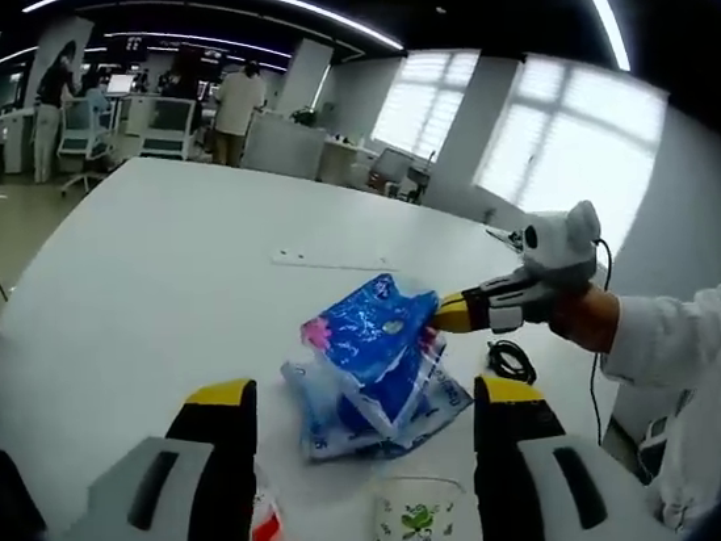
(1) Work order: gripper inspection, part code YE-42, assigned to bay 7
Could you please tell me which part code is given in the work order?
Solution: YE-42
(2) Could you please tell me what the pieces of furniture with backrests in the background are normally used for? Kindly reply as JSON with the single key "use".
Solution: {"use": "sitting on"}
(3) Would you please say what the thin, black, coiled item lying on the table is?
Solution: A coiled cable
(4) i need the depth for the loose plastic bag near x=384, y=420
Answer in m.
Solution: 0.172
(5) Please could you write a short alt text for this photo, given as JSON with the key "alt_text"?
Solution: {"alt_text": "A gripper with yellow tips holds a shiny blue plastic package over a white table in an office, with people in the background."}
